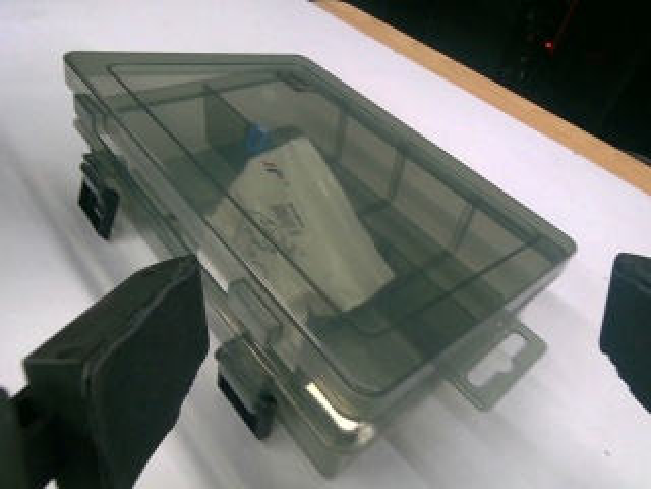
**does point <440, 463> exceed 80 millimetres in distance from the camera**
Yep.

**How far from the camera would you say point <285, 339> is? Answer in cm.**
12.4 centimetres.

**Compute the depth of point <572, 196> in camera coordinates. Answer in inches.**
11.5 inches.

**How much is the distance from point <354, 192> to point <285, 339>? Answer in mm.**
151 millimetres.

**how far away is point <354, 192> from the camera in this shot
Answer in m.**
0.261 metres.

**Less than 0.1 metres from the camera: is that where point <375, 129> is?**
Nope.

